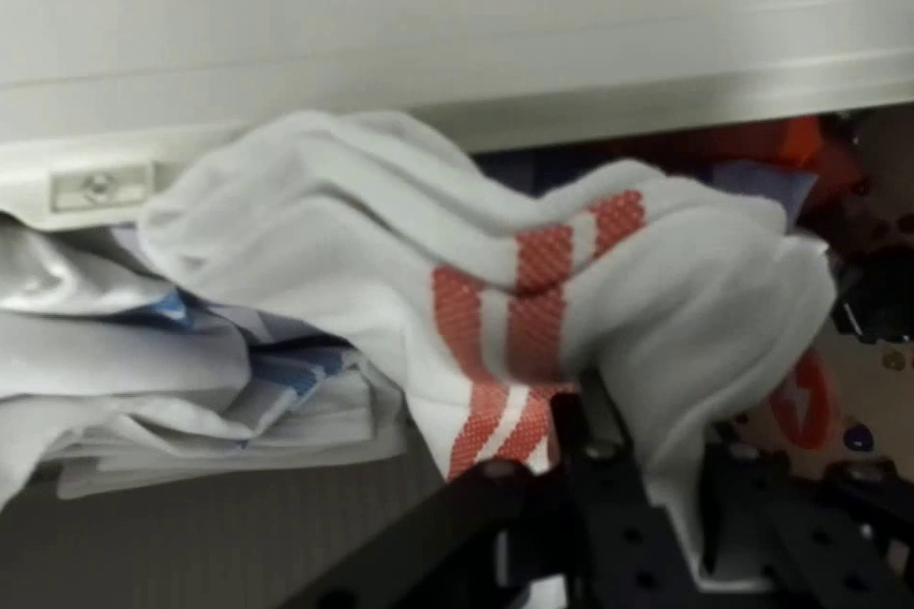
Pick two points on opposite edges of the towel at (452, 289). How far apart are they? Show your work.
True size: about 13.4 cm
Opposite edges: (157, 197), (771, 389)
Size in pixels = sqrt((771 - 157)^2 + (389 - 197)^2) = 643 px
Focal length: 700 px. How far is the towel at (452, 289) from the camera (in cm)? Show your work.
Depth = focal length * true size / size in pixels = 700 * 13.4 / 643 = 14.6 cm
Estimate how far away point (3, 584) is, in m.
0.34
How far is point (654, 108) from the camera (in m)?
0.15
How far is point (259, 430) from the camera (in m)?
0.26
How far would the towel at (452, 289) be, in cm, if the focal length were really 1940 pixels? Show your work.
Depth = focal length * true size / size in pixels = 1940 * 13.4 / 643 = 40.4 cm
